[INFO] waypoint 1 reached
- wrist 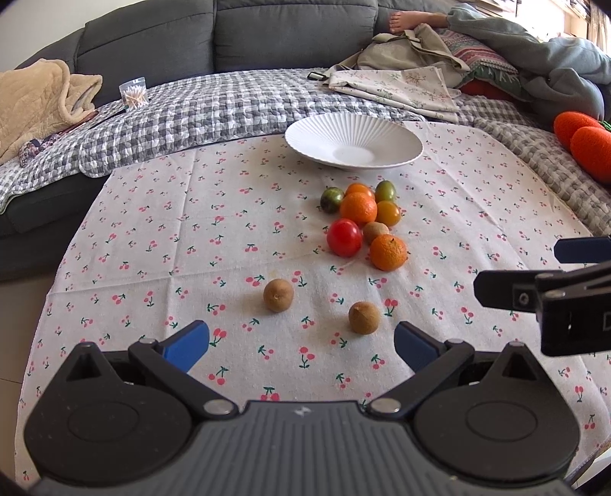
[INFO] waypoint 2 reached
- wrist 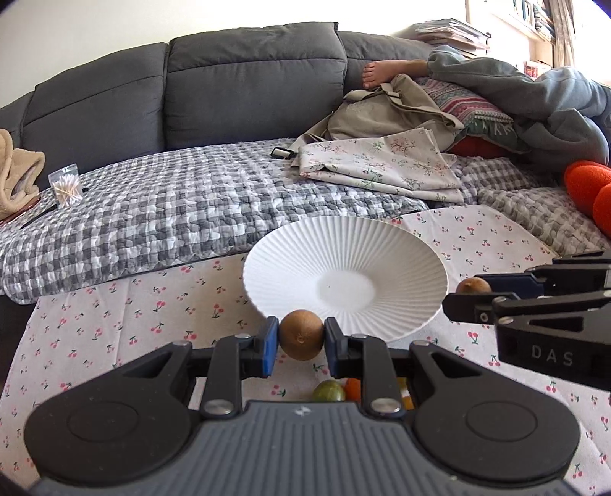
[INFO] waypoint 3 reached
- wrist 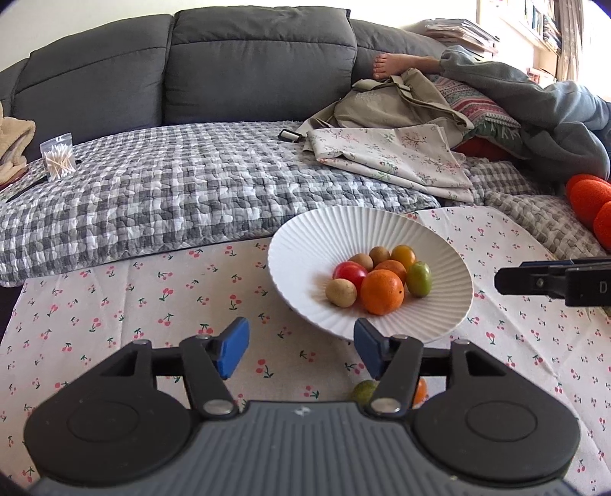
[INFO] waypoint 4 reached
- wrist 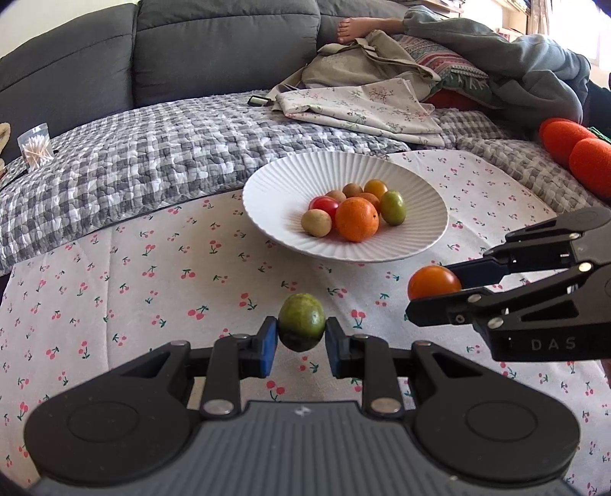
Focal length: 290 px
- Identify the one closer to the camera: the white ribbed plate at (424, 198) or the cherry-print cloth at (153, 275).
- The cherry-print cloth
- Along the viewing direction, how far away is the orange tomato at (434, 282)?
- 0.160 m
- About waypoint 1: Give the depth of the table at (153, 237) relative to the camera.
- 0.320 m
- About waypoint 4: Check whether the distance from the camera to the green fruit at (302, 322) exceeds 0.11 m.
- Yes
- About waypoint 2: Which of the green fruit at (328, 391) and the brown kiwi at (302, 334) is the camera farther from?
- The green fruit
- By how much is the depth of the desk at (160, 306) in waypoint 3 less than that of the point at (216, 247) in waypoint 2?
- 0.106 m
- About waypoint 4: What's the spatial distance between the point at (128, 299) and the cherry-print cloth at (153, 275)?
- 0.036 m
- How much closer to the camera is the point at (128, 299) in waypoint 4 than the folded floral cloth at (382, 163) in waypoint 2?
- 0.314 m
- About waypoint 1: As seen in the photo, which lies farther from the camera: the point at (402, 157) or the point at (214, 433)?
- The point at (402, 157)
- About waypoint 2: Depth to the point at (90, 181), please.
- 0.583 m
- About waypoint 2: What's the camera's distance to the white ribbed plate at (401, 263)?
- 0.320 m
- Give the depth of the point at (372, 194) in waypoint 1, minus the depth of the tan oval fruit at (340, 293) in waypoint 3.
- 0.090 m
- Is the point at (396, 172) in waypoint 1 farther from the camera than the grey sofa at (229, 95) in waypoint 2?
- No
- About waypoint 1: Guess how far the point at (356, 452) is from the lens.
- 0.043 m
